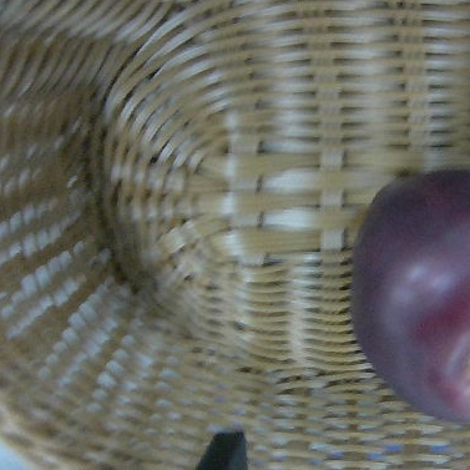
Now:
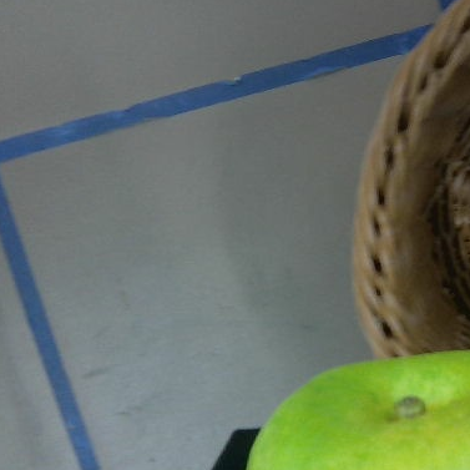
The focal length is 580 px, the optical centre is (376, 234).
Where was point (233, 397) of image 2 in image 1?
out of view
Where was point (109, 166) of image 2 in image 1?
out of view
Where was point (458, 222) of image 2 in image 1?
[116, 175]
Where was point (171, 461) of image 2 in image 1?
out of view
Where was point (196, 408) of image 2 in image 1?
out of view
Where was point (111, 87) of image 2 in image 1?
out of view
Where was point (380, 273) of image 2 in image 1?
out of view
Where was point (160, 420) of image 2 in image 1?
out of view
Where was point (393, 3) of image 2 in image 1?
out of view
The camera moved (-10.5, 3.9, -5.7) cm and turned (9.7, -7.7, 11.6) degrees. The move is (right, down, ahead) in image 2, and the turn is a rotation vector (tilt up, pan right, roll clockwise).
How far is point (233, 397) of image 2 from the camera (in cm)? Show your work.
Same point in image 1: out of view, so can't triangulate
Depth ≈ 29.8 cm
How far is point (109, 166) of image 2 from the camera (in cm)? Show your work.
Same point in image 1: out of view, so can't triangulate
Depth ≈ 27.9 cm
